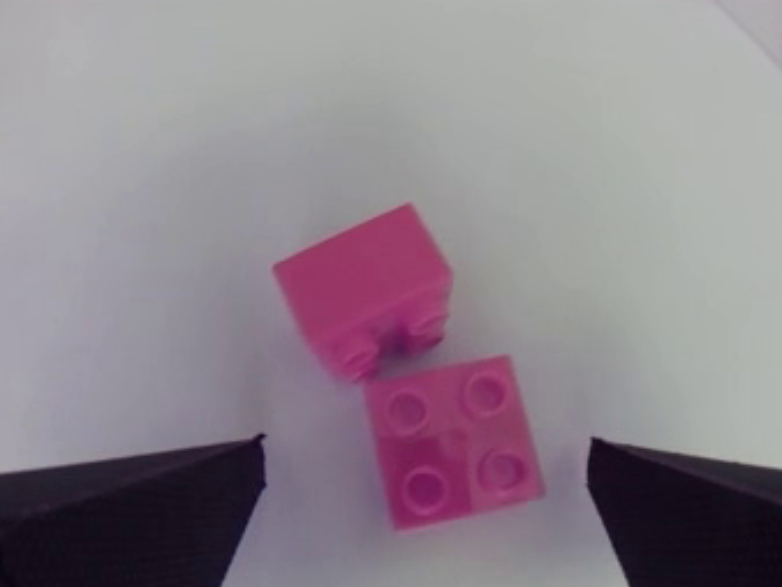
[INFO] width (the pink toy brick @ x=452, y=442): 31 mm
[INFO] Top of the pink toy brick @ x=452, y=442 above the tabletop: 20 mm
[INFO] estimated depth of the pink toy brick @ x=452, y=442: 105 mm
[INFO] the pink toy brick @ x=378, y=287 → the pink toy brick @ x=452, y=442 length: 35 mm
